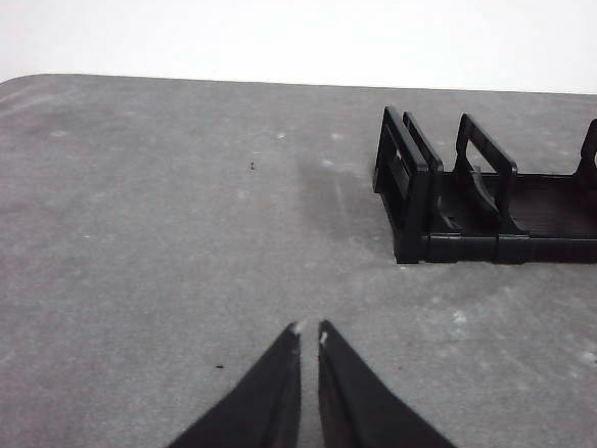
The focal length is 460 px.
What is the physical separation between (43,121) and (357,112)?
1.237ft

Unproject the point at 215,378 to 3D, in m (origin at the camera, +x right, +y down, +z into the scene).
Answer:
(-0.045, 0.083, 0.250)

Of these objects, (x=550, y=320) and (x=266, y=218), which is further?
(x=266, y=218)

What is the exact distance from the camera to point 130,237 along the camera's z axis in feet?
1.167

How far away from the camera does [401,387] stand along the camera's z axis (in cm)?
24.9

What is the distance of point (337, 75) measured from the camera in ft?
2.318

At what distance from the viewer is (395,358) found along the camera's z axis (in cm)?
26.6

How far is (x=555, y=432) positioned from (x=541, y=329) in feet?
0.244

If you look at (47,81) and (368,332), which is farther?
(47,81)

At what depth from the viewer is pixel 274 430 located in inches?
3.25

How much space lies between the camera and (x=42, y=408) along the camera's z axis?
23.2cm

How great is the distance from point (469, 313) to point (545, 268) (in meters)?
0.088

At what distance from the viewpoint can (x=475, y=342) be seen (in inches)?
10.98

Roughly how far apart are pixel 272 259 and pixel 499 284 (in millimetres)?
162

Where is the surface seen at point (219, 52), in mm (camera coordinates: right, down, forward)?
(-116, -251, 687)

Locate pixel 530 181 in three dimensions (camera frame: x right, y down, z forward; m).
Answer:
(0.217, -0.040, 0.431)

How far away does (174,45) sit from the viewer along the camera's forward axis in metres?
0.681

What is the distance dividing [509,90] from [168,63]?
52.5 centimetres

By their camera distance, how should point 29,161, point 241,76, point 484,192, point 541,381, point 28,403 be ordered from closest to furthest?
point 28,403, point 541,381, point 484,192, point 29,161, point 241,76

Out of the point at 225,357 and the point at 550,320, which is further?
the point at 550,320

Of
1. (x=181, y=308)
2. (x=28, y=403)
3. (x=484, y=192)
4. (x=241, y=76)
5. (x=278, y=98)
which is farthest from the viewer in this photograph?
(x=241, y=76)

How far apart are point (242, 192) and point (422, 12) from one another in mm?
434

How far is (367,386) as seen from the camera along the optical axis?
88 millimetres
